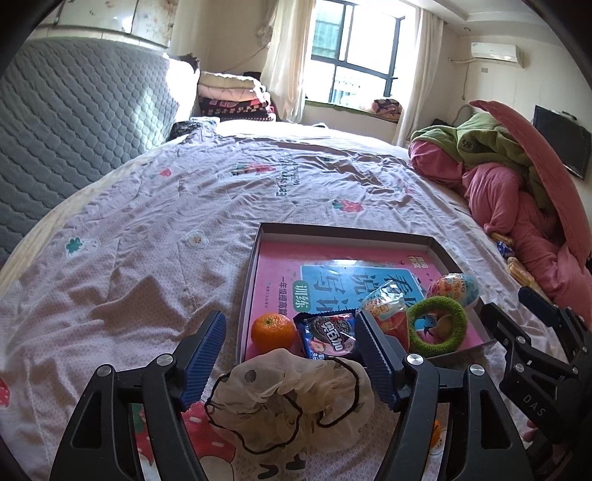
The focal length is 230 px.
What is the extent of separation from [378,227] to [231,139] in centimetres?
70.6

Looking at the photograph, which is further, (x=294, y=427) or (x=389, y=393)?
(x=294, y=427)

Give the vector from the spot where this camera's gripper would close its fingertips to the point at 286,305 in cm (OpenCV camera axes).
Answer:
(-0.7, 2.1, 11.6)

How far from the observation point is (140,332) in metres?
0.192

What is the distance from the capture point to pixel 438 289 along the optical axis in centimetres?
23.2

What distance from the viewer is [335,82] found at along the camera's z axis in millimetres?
2636

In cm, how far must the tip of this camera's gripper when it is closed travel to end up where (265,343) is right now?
6.8

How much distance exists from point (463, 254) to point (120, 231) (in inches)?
25.79

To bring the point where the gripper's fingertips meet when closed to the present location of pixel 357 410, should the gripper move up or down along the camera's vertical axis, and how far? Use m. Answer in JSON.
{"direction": "down", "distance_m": 0.052}

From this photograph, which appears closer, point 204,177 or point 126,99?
point 204,177

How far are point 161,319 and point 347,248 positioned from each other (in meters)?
0.272

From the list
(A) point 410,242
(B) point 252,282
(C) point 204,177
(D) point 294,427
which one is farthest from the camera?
(C) point 204,177

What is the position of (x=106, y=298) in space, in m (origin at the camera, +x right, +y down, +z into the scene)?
(-0.221, 0.053, 0.201)

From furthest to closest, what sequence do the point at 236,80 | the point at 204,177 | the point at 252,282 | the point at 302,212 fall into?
the point at 236,80, the point at 204,177, the point at 302,212, the point at 252,282

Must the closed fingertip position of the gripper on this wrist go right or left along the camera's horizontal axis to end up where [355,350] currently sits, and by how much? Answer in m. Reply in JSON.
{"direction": "right", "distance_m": 0.052}

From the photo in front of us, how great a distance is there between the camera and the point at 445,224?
1.572 ft

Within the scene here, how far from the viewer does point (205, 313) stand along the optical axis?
222 millimetres

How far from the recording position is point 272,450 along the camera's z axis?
0.106 metres

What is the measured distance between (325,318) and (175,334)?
15.3 cm

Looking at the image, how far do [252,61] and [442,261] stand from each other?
2.688 metres

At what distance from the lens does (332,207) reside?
1.488 ft

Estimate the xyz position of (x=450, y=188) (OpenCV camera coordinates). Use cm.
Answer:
(67.0, -27.6, 77.3)

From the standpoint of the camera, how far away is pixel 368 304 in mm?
197

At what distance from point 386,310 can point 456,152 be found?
3.114 ft

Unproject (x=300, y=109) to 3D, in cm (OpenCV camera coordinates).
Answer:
(9.1, -162.0, 219.5)

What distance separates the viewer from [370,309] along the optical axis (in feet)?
0.629

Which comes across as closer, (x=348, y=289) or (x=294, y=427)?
(x=294, y=427)
